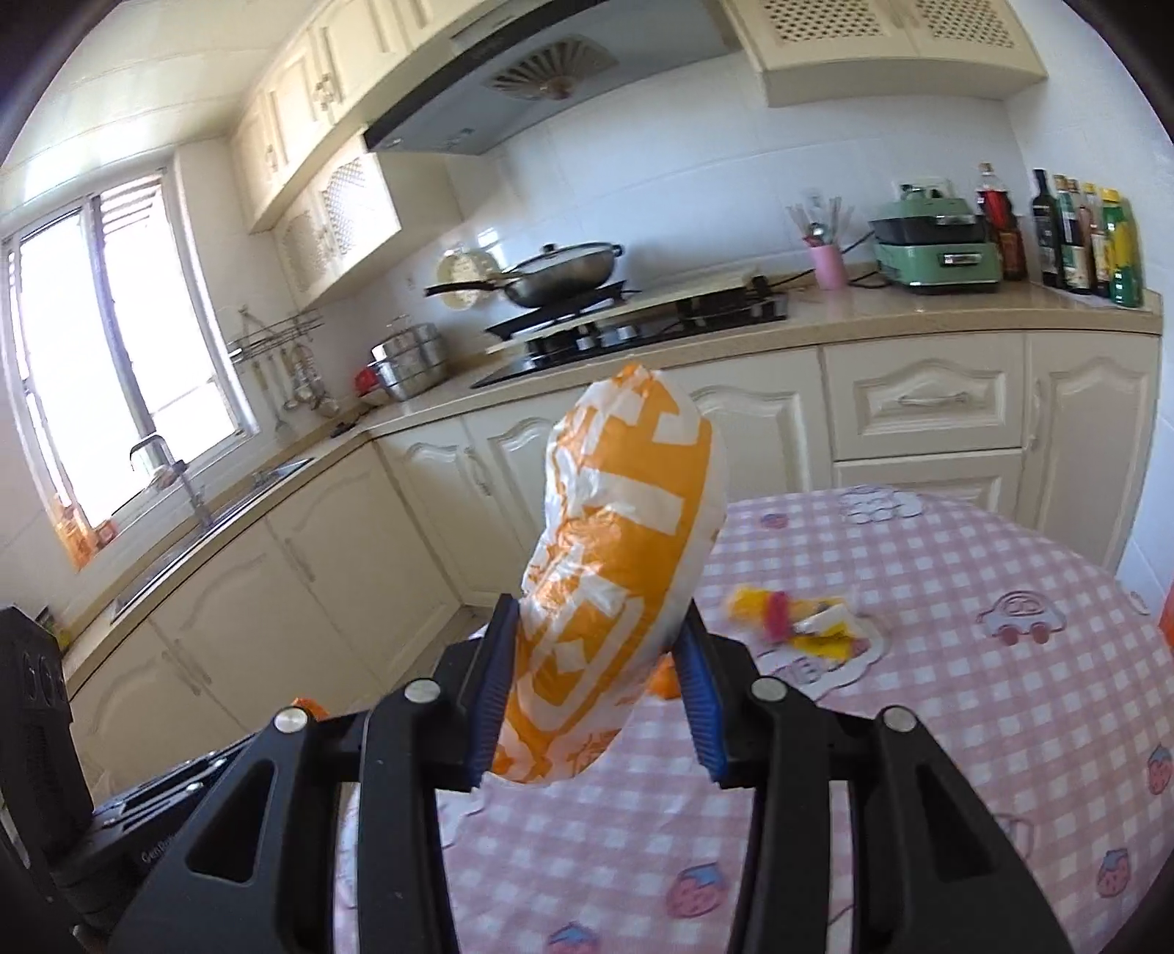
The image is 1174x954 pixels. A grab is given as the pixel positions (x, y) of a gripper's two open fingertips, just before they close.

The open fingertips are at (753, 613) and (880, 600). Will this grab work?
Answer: No

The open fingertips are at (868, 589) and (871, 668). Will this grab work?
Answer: No

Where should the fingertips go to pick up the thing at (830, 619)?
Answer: [[757, 664], [820, 589]]

